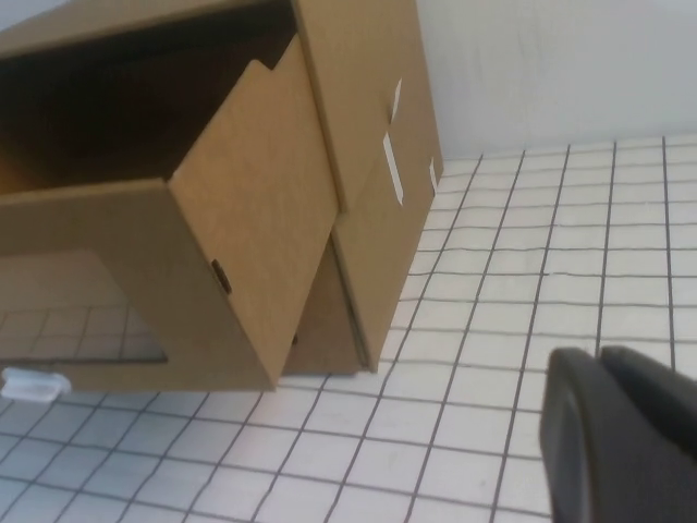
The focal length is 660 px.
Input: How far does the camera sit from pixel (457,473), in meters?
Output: 0.401m.
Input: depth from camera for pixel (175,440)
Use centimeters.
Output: 49.1cm.
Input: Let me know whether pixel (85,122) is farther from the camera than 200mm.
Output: Yes.
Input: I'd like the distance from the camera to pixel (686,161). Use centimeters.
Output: 63.9cm.
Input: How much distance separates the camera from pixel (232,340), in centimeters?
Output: 29.5cm.
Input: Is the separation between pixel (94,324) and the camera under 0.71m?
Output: Yes.
